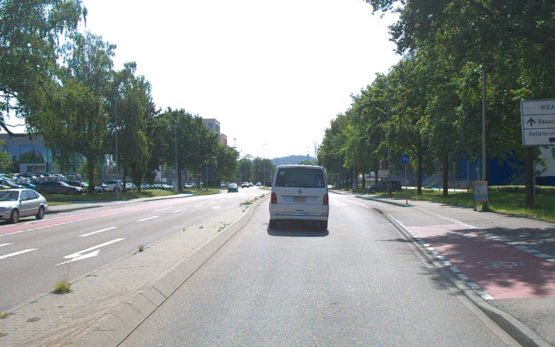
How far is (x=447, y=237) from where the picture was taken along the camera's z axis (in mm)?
14890

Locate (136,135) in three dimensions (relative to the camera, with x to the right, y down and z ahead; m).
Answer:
(-14.29, -3.64, 57.11)

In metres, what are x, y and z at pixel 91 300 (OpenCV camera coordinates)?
(-2.08, 1.35, 6.29)

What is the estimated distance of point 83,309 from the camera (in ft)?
19.3

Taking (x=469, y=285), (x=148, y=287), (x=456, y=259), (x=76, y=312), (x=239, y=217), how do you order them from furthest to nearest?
1. (x=239, y=217)
2. (x=456, y=259)
3. (x=469, y=285)
4. (x=148, y=287)
5. (x=76, y=312)

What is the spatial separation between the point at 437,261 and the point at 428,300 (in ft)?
12.1

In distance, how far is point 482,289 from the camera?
793 cm

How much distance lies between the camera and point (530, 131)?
1776cm

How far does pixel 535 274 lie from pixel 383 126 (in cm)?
4304

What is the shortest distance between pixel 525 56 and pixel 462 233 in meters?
8.80

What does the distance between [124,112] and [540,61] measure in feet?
141

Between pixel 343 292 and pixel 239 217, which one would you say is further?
pixel 239 217

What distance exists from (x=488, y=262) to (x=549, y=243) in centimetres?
315

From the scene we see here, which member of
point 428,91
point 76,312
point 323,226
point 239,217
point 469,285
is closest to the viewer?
point 76,312

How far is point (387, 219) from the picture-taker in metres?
23.3

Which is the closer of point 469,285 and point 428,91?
point 469,285

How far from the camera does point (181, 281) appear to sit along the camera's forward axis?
26.6 feet

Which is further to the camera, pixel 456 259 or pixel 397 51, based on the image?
pixel 397 51

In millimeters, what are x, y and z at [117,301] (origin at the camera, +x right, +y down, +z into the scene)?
(-1775, 1351, 6238)

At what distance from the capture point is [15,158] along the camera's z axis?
4044cm

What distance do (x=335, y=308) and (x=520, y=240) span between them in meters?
8.33

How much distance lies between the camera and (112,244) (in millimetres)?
14080

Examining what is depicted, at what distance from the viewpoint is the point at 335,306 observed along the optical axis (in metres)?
6.95
